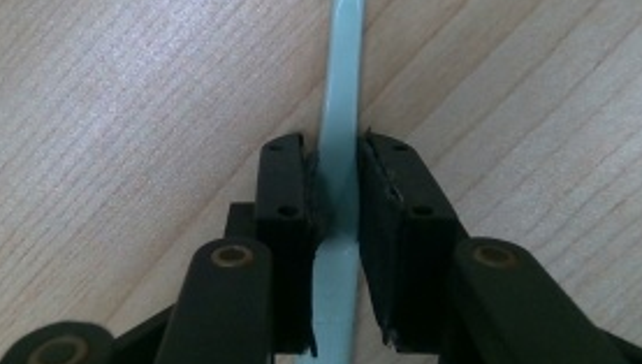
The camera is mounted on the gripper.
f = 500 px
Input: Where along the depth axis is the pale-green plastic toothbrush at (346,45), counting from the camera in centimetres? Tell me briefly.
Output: 9.9 centimeters, roughly.
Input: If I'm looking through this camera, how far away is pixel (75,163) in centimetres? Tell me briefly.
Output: Close to 10.7 centimeters.
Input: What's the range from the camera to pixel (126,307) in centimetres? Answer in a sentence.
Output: It's roughly 11.9 centimeters from the lens.
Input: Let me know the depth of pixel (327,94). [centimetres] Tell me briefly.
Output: Looks like 9.8 centimeters.
